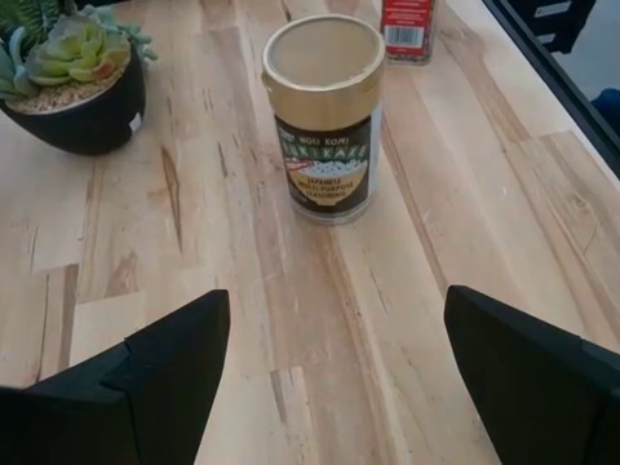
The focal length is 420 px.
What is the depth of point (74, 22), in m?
0.286
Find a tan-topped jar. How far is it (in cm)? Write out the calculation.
Position in the image: (323, 53)
Opposite edges: (276, 116), (380, 121)
Size in pixels = √((380 − 276)² + (121 − 116)²) = 104 px
Actual size ≈ 5.4 cm
Distance = focal length × actual size / size in pixels = 420 × 5.4 / 104 = 21.8 cm
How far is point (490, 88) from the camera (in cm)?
33.1
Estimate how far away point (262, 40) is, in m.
0.392
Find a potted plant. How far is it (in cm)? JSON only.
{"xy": [57, 56], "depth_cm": 27.2}
